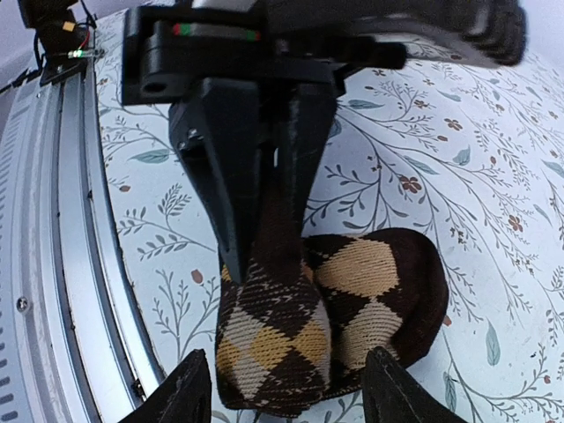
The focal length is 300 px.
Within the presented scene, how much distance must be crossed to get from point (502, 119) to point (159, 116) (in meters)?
0.328

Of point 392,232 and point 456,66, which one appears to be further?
point 456,66

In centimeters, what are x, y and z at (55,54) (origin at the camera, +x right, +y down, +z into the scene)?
(-31.9, -21.7, 29.6)

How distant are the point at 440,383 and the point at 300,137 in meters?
0.135

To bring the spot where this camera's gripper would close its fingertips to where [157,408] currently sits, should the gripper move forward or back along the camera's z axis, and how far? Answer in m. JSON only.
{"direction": "back", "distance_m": 0.036}

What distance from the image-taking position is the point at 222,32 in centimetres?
8.5

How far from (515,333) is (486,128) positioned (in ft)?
0.615

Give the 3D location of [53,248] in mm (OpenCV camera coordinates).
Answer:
(-154, 26, 160)

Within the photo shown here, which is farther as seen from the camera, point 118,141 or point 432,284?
point 118,141

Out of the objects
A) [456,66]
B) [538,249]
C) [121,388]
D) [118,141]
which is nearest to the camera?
[121,388]

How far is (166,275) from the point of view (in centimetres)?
15.3

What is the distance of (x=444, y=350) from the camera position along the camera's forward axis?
0.128 m

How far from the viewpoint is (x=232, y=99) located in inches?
3.46

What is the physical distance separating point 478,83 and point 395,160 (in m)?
0.203

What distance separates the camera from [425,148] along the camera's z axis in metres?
0.210

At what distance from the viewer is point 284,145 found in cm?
11.3

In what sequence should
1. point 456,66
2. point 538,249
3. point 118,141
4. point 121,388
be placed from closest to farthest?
point 121,388, point 538,249, point 118,141, point 456,66

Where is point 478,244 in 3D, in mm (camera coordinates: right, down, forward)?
(125, 22, 163)

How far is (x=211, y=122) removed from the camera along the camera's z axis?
8.7cm

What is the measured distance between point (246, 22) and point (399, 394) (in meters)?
0.122

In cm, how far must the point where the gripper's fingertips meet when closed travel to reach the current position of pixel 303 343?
0.9

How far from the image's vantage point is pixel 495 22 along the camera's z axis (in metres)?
0.031

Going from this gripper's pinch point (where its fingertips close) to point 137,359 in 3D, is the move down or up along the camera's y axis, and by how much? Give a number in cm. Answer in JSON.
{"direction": "down", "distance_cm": 2.3}

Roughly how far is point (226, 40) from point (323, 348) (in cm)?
10.9

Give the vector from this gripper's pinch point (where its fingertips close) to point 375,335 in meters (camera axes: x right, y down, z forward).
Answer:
(0.037, 0.000, 0.020)

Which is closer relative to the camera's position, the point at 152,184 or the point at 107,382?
the point at 107,382

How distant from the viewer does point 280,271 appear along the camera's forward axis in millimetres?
105
